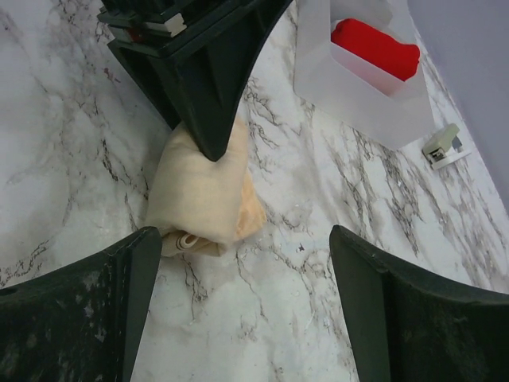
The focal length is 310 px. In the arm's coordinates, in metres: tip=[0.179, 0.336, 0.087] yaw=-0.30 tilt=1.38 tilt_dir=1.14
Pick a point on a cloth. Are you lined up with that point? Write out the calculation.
Cloth: at (394, 57)
Spot straight below the gripper: (201, 259)
Offset right in the picture ≈ 0.214 m
Offset up in the picture ≈ 0.268 m
Picture right, in the arm's axes = (cos(yaw), sin(yaw)) = (cos(-0.30), sin(-0.30)) = (0.955, -0.296)
Picture up, in the arm's axes = (-sin(yaw), cos(yaw)) = (0.296, 0.955)
Move = offset right × picture right + offset up × picture up = 0.214 × (0.955, -0.296) + 0.268 × (0.296, 0.955) = (0.284, 0.193) m
Target = tip + move = (0.179, 0.336) + (0.284, 0.193) = (0.463, 0.529) m
Distance to move = √(0.284² + 0.193²) = 0.343 m
Lined up (within 0.02 m)? 0.343 ≥ 0.02, so no
